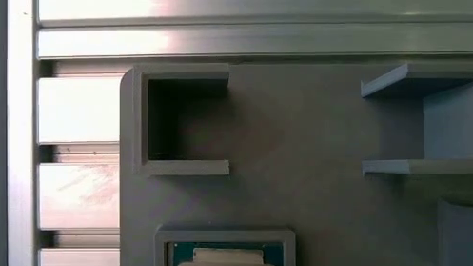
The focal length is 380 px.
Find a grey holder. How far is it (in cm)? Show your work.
Location: (452, 105)
Edges: (433, 69), (433, 173)
Apparent size = 173 - 69 = 104 px
Actual size ≈ 3.6 cm
Depth = focal length × actual size / apparent size = 380 × 3.6 / 104 = 13.2 cm
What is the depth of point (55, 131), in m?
0.176
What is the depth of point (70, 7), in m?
0.177
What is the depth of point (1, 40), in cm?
17.7
